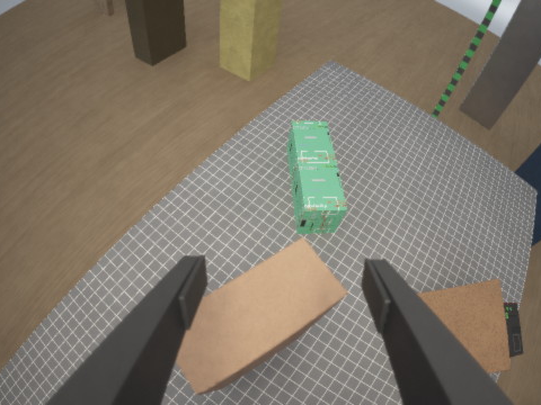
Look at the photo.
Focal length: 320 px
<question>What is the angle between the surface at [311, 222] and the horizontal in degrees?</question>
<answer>90°</answer>
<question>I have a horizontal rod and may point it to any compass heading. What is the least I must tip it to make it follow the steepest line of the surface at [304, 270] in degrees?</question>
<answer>0°</answer>
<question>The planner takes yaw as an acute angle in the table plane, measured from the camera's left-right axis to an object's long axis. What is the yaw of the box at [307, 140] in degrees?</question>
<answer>86°</answer>
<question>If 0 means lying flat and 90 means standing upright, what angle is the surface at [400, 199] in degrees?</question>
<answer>0°</answer>
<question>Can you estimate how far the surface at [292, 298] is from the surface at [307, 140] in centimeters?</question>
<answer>27.6 cm</answer>
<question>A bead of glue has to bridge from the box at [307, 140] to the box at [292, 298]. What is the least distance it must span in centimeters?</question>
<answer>10.1 cm</answer>
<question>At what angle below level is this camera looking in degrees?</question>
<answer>58°</answer>
